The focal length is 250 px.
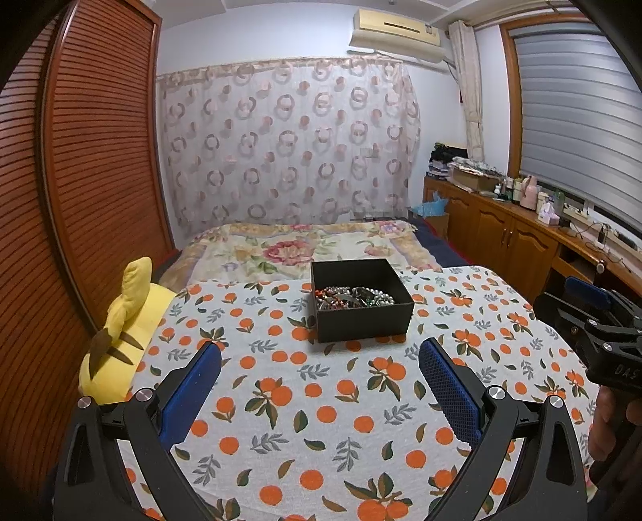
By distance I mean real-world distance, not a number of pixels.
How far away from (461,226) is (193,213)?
2.28 m

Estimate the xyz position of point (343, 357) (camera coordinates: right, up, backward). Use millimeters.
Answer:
(29, -107, -300)

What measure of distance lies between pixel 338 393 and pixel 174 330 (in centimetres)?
26.4

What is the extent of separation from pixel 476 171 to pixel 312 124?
4.430 feet

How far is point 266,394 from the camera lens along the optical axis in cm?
25.0

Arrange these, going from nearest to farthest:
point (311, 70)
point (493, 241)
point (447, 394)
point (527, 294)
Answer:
1. point (447, 394)
2. point (527, 294)
3. point (493, 241)
4. point (311, 70)

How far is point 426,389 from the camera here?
0.25 meters

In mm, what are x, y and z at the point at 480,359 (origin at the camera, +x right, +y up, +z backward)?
(222, -120, -276)

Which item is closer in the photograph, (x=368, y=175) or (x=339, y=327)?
(x=339, y=327)

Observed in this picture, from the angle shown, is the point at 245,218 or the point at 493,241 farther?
the point at 245,218

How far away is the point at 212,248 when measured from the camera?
3.795 ft

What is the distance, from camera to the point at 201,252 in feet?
3.62

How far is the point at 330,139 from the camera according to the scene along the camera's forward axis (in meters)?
1.87

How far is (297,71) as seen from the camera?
1.53 m

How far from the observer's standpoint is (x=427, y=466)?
166 millimetres

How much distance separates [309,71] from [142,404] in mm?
2280

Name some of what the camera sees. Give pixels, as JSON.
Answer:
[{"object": "jewelry box", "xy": [361, 300]}]

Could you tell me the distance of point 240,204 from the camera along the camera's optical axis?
202.6 cm
